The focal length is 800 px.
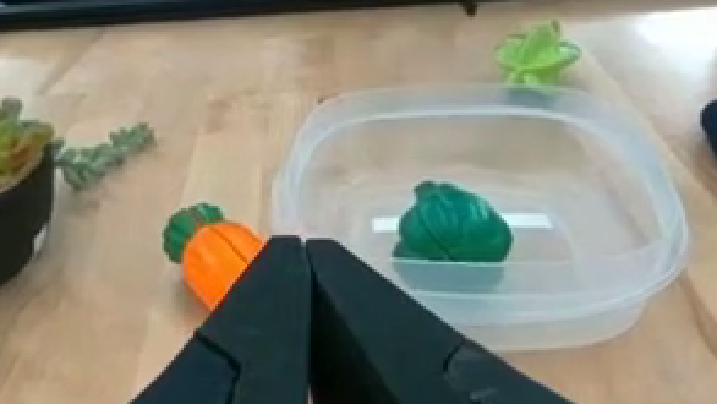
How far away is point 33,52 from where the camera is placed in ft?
2.174

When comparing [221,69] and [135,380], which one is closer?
[135,380]

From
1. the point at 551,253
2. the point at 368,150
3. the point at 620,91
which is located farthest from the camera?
the point at 620,91

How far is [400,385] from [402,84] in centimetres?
51.7

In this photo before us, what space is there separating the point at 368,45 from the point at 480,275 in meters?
0.362

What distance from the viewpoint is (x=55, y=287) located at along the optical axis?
15.05 inches

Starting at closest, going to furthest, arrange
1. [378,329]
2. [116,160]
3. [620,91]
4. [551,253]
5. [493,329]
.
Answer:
[378,329] → [493,329] → [551,253] → [116,160] → [620,91]

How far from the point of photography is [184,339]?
0.351 meters

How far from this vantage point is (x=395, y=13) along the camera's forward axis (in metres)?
0.707

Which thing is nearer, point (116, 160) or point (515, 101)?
point (515, 101)

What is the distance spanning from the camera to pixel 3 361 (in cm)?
33.8

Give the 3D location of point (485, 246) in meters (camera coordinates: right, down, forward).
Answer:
(0.050, 0.017, 0.338)

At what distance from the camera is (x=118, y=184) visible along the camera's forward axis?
1.531 feet

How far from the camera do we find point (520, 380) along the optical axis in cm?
7.2

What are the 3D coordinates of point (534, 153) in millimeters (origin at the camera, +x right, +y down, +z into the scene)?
(94, -28, 454)

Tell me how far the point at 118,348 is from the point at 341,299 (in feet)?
0.927

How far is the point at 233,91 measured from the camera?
1.884 feet

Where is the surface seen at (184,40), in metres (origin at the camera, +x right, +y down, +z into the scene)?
(-0.152, -0.141, 0.670)

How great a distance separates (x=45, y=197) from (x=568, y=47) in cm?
35.1

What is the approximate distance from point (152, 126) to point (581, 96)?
0.273m

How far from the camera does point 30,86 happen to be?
597 millimetres

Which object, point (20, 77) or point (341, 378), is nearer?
point (341, 378)

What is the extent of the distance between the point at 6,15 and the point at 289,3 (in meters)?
0.276
